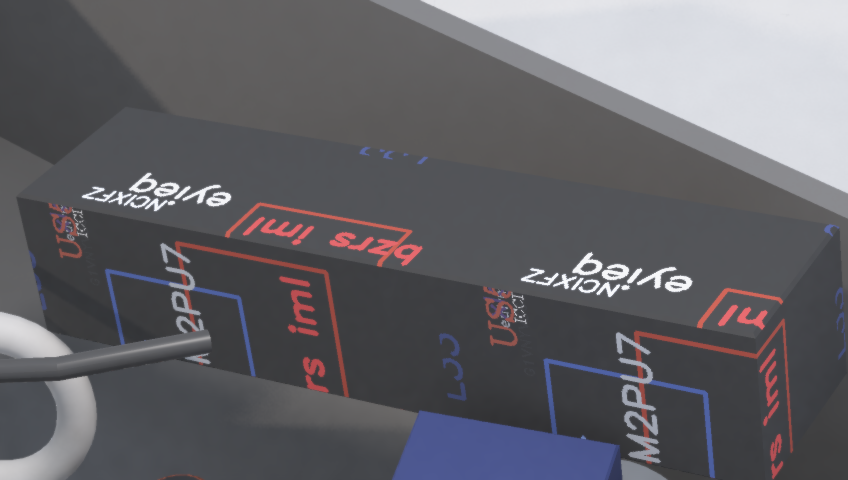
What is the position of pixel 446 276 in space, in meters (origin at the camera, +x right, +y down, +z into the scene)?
(0.005, 0.008, 0.574)

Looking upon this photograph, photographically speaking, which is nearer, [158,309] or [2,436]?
[158,309]

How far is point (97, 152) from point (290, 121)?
96 millimetres

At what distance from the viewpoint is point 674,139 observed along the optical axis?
2.103 feet

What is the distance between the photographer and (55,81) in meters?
0.787

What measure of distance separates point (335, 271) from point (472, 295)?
35 millimetres

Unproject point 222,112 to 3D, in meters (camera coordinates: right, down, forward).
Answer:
(-0.057, -0.036, 0.745)

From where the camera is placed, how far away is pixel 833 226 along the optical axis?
0.571 meters

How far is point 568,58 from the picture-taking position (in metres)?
0.861

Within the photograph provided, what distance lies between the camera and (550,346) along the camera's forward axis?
569 millimetres

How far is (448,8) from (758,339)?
1.175ft

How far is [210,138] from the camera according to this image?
642 mm

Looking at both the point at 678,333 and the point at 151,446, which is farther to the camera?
the point at 151,446

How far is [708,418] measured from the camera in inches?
21.92

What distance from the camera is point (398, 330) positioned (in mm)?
589

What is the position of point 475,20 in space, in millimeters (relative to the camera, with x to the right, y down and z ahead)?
(17, -73, 876)

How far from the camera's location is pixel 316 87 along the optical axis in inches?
28.09

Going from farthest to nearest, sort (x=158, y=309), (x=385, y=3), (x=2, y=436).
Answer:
1. (x=2, y=436)
2. (x=385, y=3)
3. (x=158, y=309)

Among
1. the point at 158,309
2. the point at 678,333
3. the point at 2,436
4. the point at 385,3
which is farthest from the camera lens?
the point at 2,436

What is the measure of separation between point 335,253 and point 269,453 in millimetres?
146

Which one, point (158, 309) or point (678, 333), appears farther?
point (158, 309)

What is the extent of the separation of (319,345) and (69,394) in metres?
0.082

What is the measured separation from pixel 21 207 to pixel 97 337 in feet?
0.122
